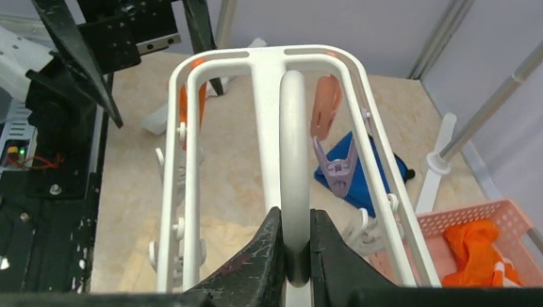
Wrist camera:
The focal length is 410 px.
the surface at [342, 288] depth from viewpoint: 0.075 meters
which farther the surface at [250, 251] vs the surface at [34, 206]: the surface at [34, 206]
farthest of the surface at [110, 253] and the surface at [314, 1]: the surface at [314, 1]
